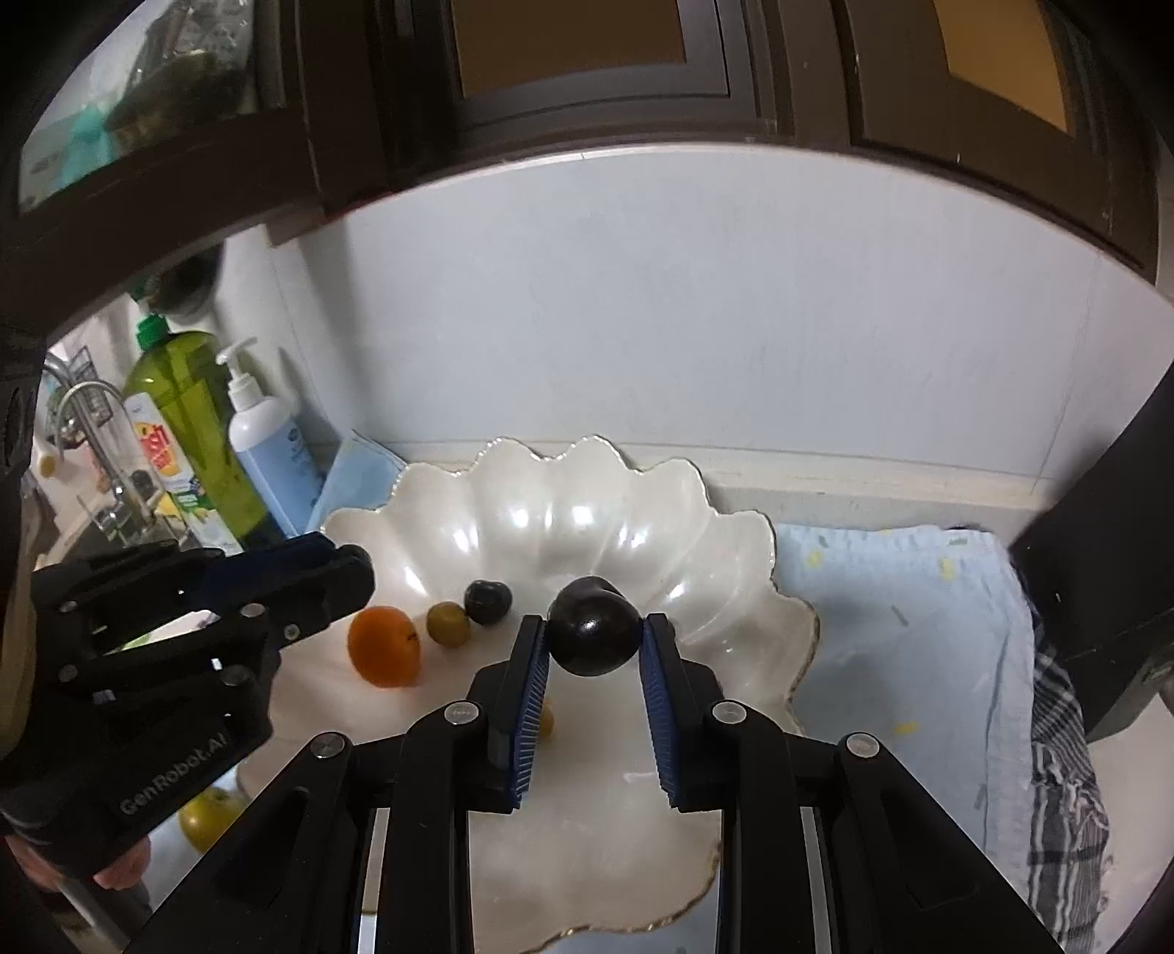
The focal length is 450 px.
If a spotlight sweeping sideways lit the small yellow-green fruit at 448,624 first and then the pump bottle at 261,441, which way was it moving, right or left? left
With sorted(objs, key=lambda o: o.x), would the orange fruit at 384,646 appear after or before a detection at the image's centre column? before
